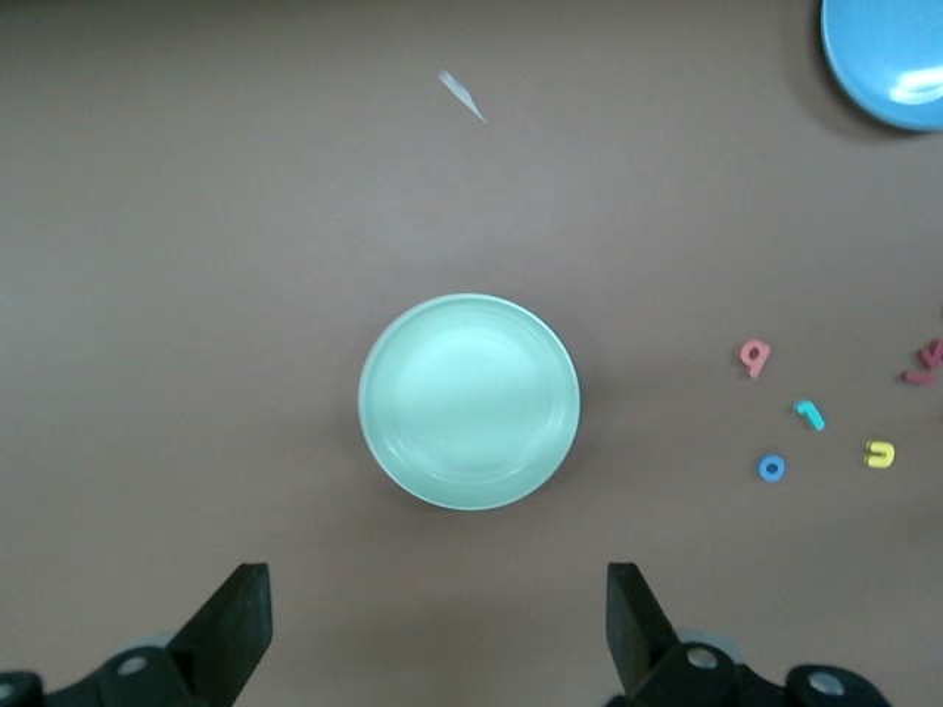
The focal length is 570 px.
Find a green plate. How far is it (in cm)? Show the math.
Pixel: (469, 389)
Edge pixels: (358, 402), (579, 402)
Size in pixels = 579 - 358 = 221 px
Physical size ≈ 19.9 cm
Distance from the camera = focal length * physical size / size in pixels = 570 * 19.9 / 221 = 51.3 cm
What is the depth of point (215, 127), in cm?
50.8
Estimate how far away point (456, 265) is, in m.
0.526
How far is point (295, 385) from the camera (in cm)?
53.7
